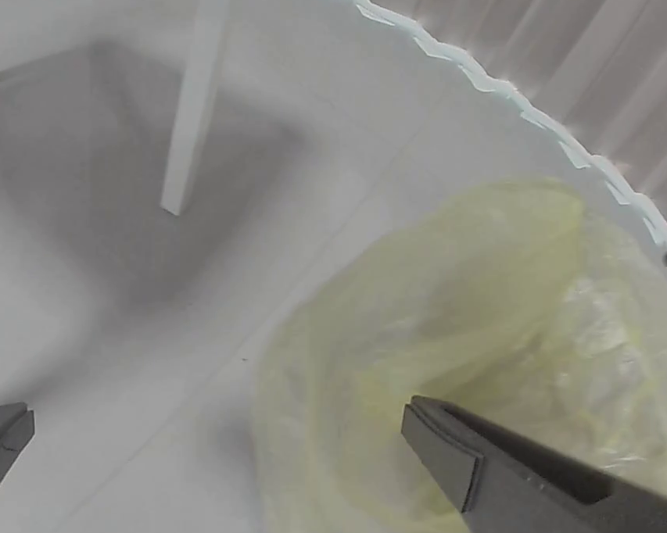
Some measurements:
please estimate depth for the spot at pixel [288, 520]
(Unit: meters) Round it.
0.32
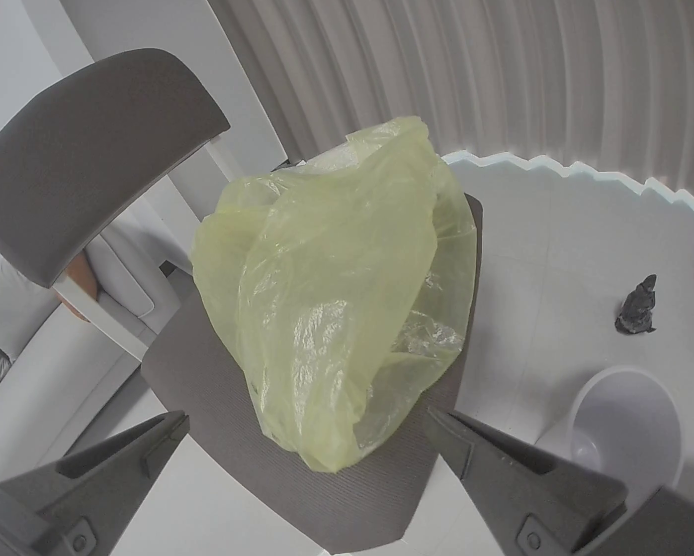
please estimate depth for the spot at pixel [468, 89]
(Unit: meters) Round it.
1.02
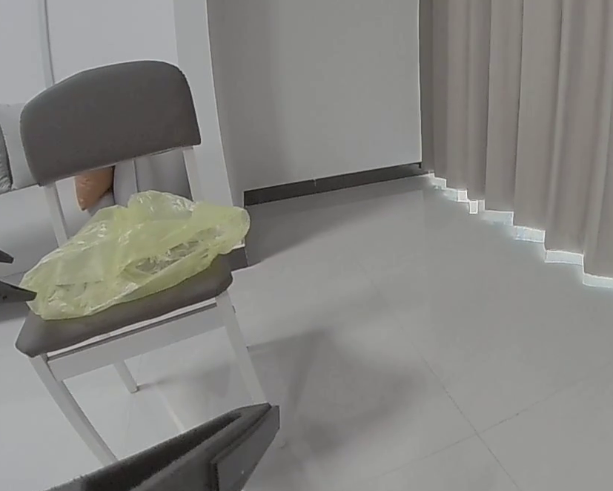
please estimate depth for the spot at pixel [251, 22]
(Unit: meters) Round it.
1.91
